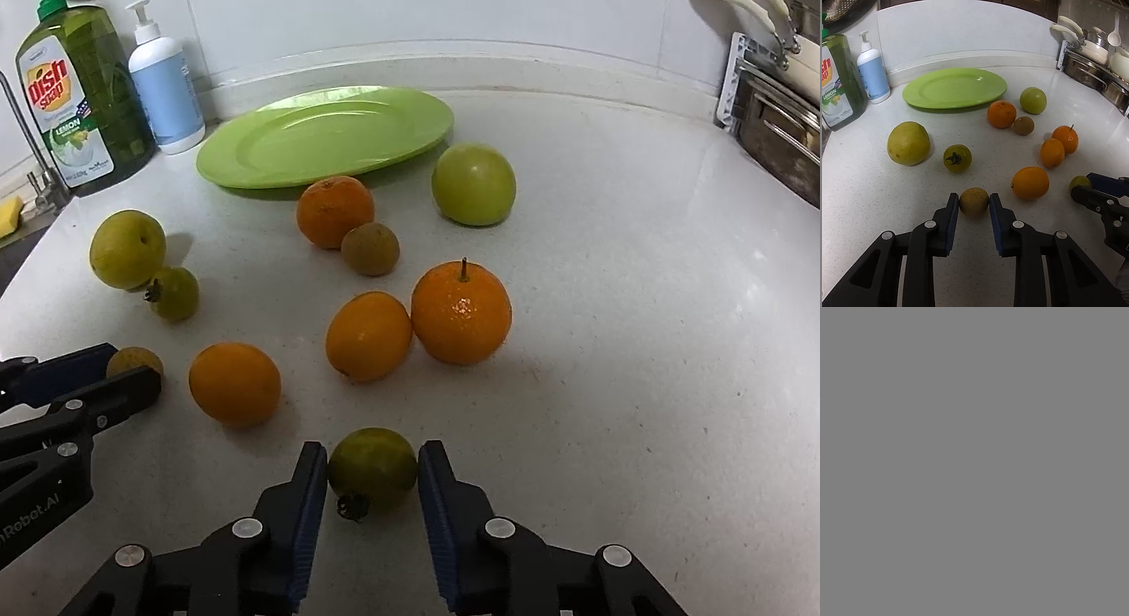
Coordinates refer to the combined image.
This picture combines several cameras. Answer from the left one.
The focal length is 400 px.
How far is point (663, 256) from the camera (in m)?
0.195
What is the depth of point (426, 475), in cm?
10.3
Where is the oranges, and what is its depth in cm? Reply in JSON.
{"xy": [235, 384], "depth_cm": 13.7}
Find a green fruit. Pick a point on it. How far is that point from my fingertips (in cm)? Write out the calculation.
Where the fingertips would meet: pixel (375, 454), depth ~ 12.9 cm
Green fruit: pixel (373, 475), depth ~ 11.5 cm
Ahead = object depth - fingertip depth = 11.5 - 12.9 = -1.4 cm
Right of the fingertips ~ -0.1 cm
Down from the fingertips ~ 0.2 cm
Distance = sqrt(ahead**2 + right**2 + down**2) = sqrt((-1.4)**2 + (-0.1)**2 + 0.2**2) = 1.4 cm
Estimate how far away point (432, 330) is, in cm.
14.8
